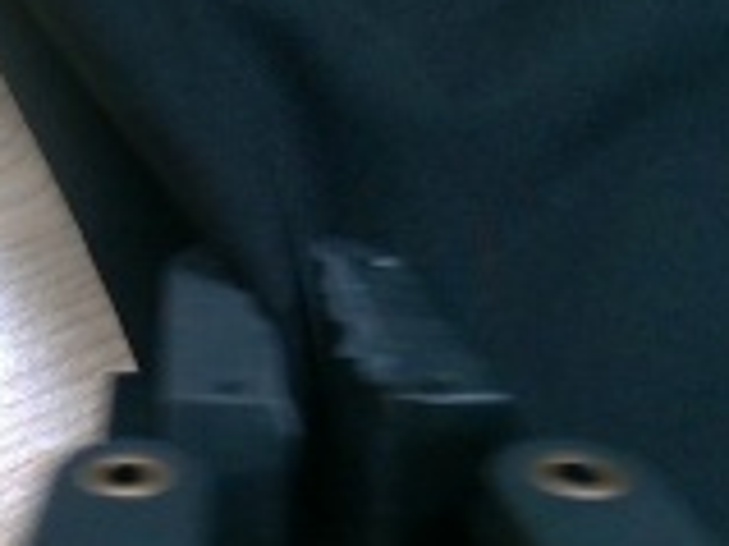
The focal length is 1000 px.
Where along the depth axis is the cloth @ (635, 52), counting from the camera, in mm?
156mm

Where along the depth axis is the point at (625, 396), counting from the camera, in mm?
128mm

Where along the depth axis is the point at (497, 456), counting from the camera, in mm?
76mm

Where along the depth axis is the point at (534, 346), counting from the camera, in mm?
125mm

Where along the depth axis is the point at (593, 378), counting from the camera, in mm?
127mm

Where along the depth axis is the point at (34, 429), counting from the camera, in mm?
106mm

